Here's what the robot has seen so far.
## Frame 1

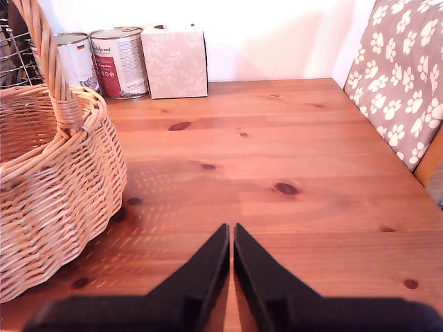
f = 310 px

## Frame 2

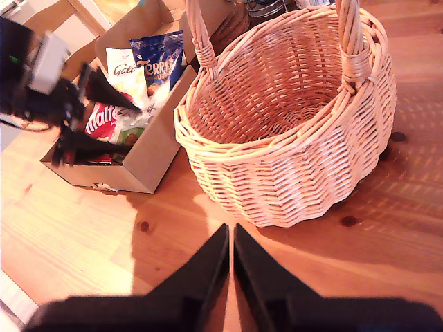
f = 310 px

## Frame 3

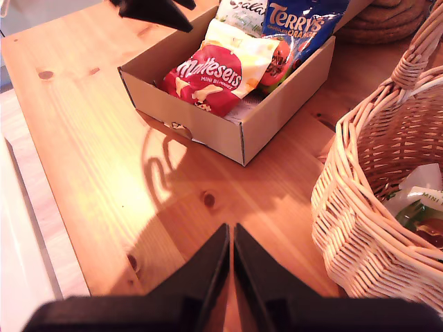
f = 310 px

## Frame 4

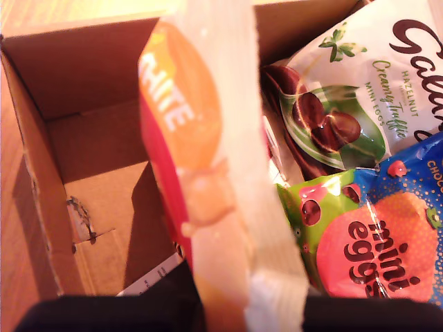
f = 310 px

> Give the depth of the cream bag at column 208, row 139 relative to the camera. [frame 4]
The image puts the cream bag at column 208, row 139 at a depth of 6.5 centimeters.
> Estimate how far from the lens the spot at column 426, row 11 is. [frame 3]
The distance between the lens and the spot at column 426, row 11 is 49.9 centimeters.
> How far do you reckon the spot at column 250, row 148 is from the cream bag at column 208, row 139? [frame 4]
The spot at column 250, row 148 and the cream bag at column 208, row 139 sit about 0.9 centimeters from each other.
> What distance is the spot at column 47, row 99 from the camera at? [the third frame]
The estimated depth of the spot at column 47, row 99 from the camera is 49.6 centimeters.
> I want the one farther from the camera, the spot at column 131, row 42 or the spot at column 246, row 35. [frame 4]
Seen from the camera, of the spot at column 131, row 42 and the spot at column 246, row 35 the further one is the spot at column 131, row 42.
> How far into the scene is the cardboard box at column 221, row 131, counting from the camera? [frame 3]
As far as I can tell, the cardboard box at column 221, row 131 is 34.1 centimeters from the camera.
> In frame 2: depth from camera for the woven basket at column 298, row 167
In camera coordinates, the woven basket at column 298, row 167 has a depth of 24.3 centimeters.
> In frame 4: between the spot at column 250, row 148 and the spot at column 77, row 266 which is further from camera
As for the spot at column 250, row 148 and the spot at column 77, row 266, the farther away is the spot at column 77, row 266.
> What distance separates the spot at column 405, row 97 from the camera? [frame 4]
From the lens, the spot at column 405, row 97 is about 17.3 centimeters away.
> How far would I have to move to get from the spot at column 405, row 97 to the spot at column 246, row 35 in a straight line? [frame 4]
Taking depth into account, the spot at column 405, row 97 and the spot at column 246, row 35 are 14.2 centimeters apart.
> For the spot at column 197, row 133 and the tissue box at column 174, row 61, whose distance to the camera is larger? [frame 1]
In terms of distance to the camera, between the spot at column 197, row 133 and the tissue box at column 174, row 61 the larger belongs to the tissue box at column 174, row 61.
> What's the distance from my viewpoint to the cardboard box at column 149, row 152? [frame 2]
The distance from the camera to the cardboard box at column 149, row 152 is 43.2 centimeters.
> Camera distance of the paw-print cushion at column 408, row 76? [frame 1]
Along the camera's viewing axis, the paw-print cushion at column 408, row 76 is 43.7 centimeters out.
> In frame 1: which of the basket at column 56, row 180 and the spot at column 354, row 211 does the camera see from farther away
As for the basket at column 56, row 180 and the spot at column 354, row 211, the farther away is the spot at column 354, row 211.
